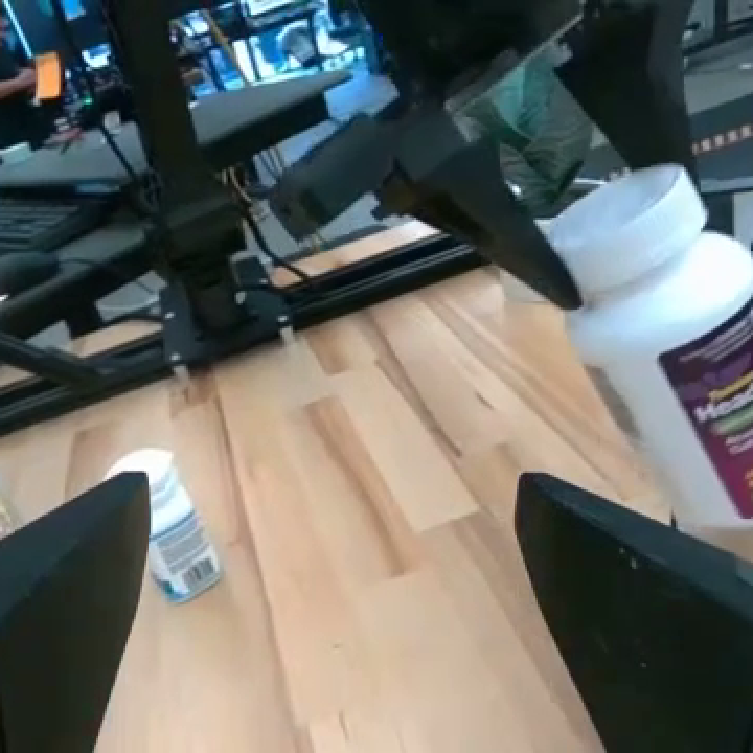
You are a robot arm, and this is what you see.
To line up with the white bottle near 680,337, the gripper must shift right.
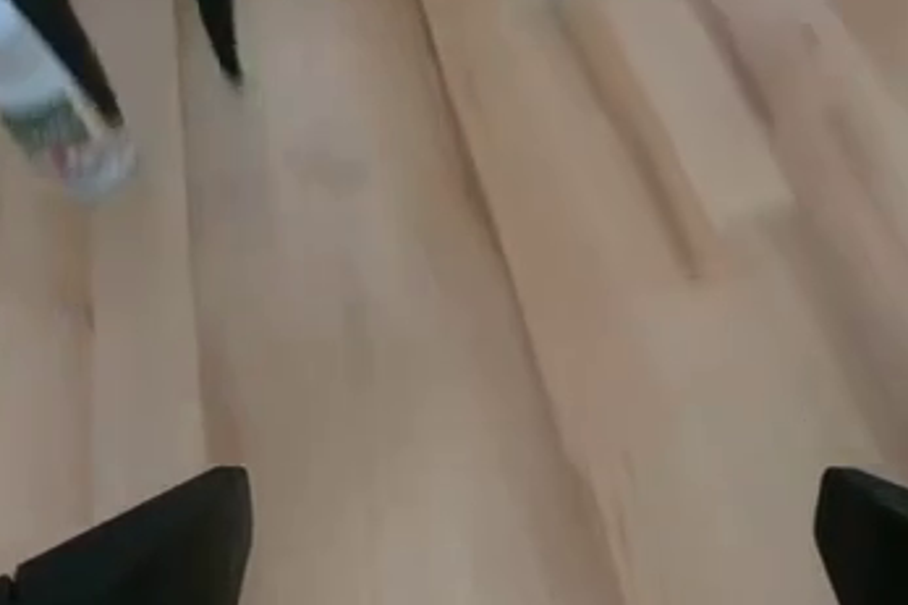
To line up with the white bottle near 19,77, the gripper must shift left.
